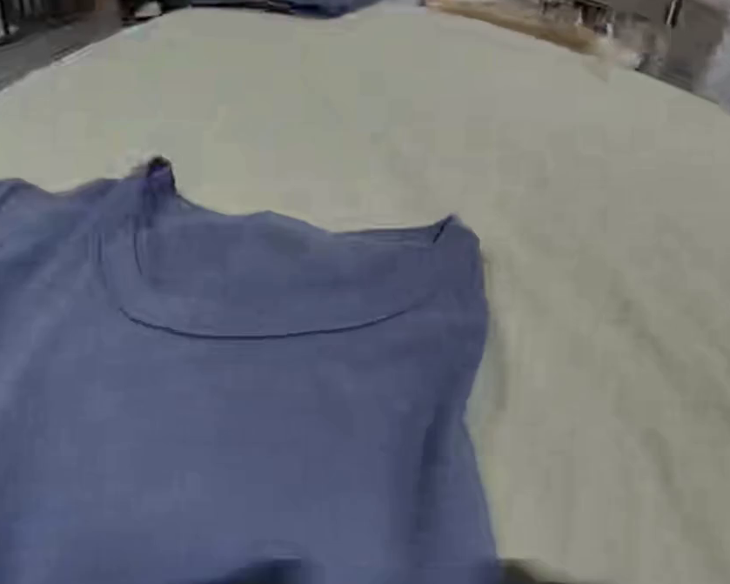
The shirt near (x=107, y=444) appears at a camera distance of 16.4 centimeters.
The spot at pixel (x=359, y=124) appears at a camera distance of 37.9 centimeters.
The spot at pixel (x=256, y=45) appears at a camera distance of 52.8 centimeters.
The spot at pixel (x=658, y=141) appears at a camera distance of 46.2 centimeters.
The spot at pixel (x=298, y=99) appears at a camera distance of 40.9 centimeters.
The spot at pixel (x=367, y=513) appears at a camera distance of 11.9 centimeters.
